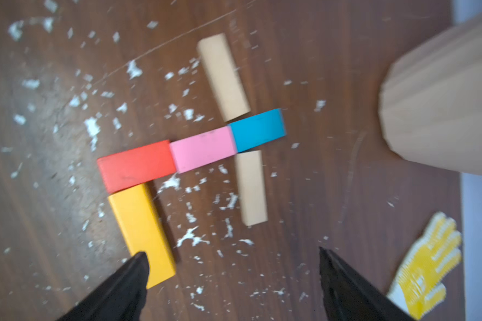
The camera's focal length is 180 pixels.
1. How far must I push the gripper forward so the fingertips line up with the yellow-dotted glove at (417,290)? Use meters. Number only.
0.12
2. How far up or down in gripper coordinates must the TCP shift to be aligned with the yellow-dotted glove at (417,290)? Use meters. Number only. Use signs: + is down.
0.23
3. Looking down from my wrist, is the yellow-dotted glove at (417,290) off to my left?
No
